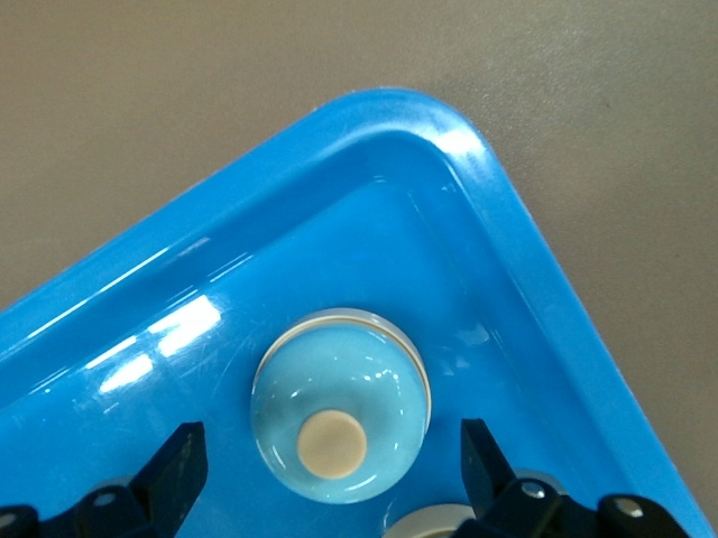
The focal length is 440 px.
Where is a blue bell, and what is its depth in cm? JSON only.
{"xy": [340, 405], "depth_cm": 12.8}
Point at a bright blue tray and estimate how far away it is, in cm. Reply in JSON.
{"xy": [511, 229], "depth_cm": 12.9}
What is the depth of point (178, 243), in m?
0.130
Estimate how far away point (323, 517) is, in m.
0.170
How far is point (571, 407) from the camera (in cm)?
14.1
